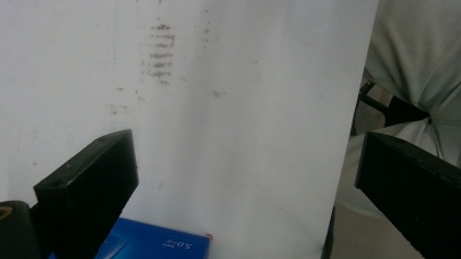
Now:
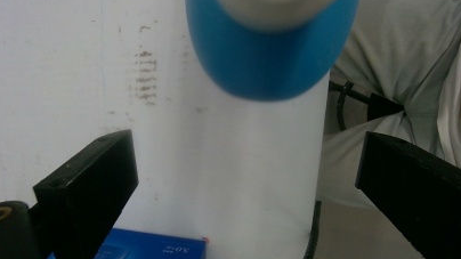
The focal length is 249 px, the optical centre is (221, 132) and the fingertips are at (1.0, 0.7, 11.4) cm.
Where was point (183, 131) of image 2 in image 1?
[196, 116]
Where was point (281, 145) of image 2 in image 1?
[302, 140]
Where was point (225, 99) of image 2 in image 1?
[245, 83]
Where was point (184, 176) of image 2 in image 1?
[192, 165]
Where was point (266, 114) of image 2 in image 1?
[288, 103]
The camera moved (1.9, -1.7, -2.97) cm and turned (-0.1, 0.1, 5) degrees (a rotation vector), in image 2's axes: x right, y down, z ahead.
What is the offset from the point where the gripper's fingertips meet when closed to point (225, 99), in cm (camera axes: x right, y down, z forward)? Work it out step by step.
Match in image 1: (245, 83)
Lens distortion: small
Without the rotation = (245, 83) rotated by (0.1, -0.1, -5) degrees = (240, 81)
Disparity in y = 81 − 99 = -18 px
Pixels from centre = 81 − 132 = -51 px
Depth = (focal length × move down − pixels from centre × move ahead) / disparity = (249 × (-1.7) − (-51) × (-2.97)) / (-18) = (-423.3 − 151.47) / (-18) = -574.77 / (-18) = 31.9 cm
Right of the camera = (x − centre x) × depth / focal length = (225 − 221) × 31.9 / 249 = 0.5 cm
Down from the camera = (y − centre y) × depth / focal length = (99 − 132) × 31.9 / 249 = -4.2 cm
Offset = (right, down, depth) − fingertips = (0.5, -4.2, 31.9) − (1.0, 0.7, 11.4) = (-0.5, -4.9, 20.5) cm
Would the fingertips close on that exact spot? no
